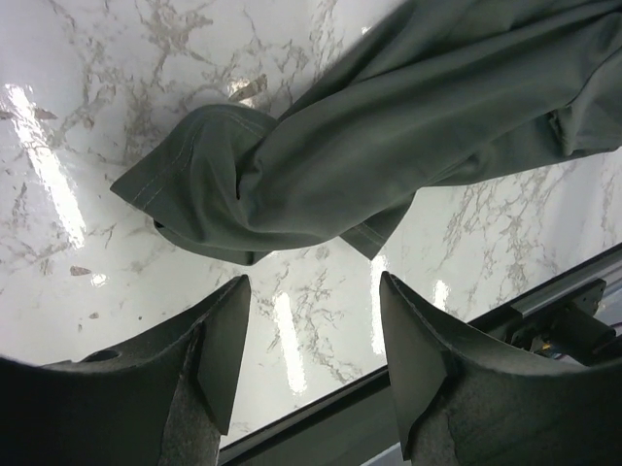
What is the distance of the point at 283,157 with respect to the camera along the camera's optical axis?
207 mm

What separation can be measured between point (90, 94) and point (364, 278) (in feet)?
0.791

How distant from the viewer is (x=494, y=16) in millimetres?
263

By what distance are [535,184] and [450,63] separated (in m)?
0.206

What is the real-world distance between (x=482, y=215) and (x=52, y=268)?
0.356 meters

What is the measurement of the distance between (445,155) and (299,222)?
0.138 meters

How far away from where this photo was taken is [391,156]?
0.818ft

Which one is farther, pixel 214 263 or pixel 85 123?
pixel 214 263

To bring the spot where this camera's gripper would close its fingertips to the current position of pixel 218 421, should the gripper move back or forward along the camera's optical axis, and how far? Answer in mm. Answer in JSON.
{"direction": "back", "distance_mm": 46}

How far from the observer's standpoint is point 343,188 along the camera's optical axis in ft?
0.746

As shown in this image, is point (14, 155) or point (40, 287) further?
point (40, 287)

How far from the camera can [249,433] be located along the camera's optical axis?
354mm

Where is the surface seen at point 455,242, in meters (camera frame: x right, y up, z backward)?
(0.136, -0.008, -0.373)

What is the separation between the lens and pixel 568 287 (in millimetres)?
520

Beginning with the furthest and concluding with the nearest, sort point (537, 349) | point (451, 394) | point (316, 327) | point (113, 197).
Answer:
1. point (537, 349)
2. point (316, 327)
3. point (113, 197)
4. point (451, 394)

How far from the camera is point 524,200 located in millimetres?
397

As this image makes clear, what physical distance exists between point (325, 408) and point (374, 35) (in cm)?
34.6

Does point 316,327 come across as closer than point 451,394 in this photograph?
No

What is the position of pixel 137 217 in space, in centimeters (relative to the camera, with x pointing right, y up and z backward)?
(-10.7, 1.0, -22.7)

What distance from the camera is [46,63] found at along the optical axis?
179 mm

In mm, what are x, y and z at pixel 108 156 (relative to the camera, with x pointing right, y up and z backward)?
(-114, 43, -207)

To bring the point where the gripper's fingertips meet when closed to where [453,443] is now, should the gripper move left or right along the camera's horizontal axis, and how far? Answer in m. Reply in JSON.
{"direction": "right", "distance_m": 0.027}

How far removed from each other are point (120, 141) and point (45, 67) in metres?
0.045

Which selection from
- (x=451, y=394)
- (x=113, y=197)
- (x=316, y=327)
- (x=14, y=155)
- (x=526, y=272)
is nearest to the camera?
(x=451, y=394)

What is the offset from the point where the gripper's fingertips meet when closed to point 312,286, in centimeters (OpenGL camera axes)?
(-0.2, -2.4, -16.4)

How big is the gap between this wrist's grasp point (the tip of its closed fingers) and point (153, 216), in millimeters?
97

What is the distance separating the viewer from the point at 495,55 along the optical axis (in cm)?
27.4
